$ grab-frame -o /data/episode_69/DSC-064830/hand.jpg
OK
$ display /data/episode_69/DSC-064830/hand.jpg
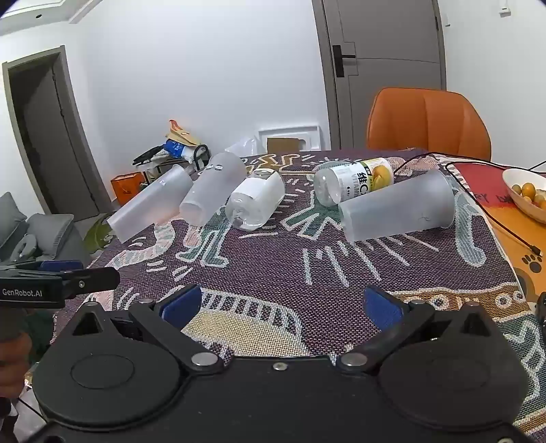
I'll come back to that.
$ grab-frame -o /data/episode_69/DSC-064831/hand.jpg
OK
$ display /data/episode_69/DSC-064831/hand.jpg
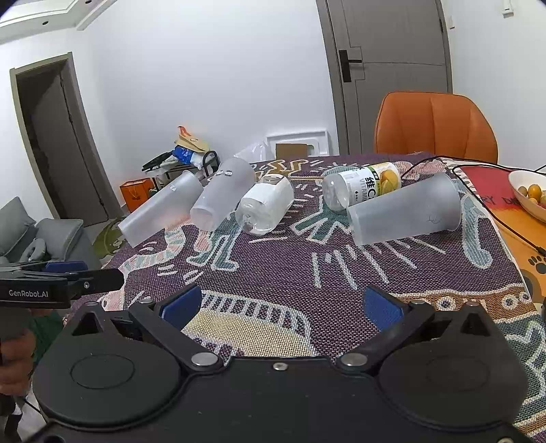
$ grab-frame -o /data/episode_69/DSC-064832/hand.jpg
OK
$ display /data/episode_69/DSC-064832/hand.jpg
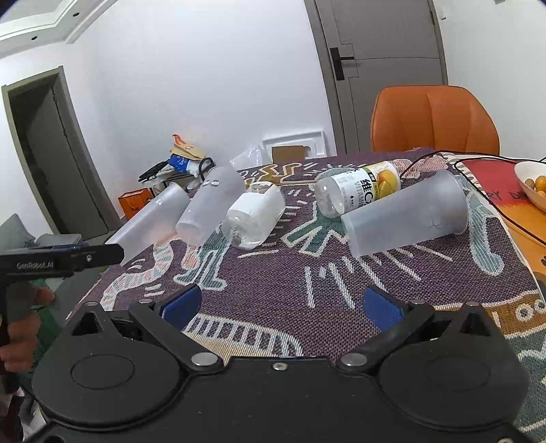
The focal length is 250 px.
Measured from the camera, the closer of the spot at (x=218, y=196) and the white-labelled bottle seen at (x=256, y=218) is the white-labelled bottle seen at (x=256, y=218).
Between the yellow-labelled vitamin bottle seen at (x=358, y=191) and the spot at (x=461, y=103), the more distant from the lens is the spot at (x=461, y=103).
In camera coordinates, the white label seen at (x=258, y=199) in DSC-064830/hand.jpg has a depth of 37.1 cm.
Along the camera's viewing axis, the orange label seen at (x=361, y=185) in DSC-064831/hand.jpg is 39.0 cm out.
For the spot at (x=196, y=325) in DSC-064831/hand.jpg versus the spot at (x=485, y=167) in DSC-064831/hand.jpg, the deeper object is the spot at (x=485, y=167) in DSC-064831/hand.jpg.
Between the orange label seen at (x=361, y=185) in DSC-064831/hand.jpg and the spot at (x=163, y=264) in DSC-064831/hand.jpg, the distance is 34.3 cm.
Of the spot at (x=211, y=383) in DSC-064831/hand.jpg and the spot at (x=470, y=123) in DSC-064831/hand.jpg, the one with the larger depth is the spot at (x=470, y=123) in DSC-064831/hand.jpg.
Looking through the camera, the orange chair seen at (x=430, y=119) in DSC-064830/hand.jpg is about 73.9 cm away.
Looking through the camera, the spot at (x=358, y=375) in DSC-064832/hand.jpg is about 5.1 cm away.
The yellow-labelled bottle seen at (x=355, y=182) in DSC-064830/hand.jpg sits 38.8 cm from the camera.
